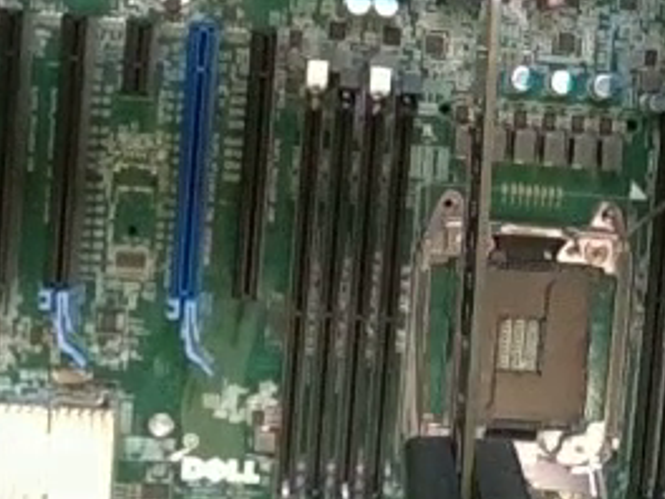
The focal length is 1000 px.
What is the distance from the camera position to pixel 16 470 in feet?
1.113

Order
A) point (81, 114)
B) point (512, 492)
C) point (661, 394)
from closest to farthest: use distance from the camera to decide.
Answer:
point (512, 492)
point (81, 114)
point (661, 394)

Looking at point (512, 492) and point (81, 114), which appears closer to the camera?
point (512, 492)

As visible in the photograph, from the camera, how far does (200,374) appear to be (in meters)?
0.345

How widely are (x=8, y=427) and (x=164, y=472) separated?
54 millimetres

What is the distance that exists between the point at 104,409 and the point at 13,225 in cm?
6.9

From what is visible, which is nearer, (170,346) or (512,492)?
(512,492)

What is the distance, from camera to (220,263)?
34.2 cm

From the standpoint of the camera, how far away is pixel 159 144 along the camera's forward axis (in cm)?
33.7

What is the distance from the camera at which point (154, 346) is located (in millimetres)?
344

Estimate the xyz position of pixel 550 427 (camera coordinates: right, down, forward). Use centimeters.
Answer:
(7.8, 6.3, 35.5)

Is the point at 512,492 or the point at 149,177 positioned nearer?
the point at 512,492

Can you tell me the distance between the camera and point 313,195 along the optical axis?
1.108 feet

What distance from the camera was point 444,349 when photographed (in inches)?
13.73

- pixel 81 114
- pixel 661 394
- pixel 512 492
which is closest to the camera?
pixel 512 492

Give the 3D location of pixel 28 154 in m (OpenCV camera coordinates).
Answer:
(-0.101, -0.032, 0.335)

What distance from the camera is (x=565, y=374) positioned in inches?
13.91

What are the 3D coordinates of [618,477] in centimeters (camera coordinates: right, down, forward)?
(10.3, 8.2, 36.0)

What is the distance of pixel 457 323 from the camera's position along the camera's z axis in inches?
13.68

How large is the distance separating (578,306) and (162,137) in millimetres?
156

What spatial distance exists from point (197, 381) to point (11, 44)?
12.9 cm

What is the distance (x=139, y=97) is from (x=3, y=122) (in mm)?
45

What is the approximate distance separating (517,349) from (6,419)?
0.576ft
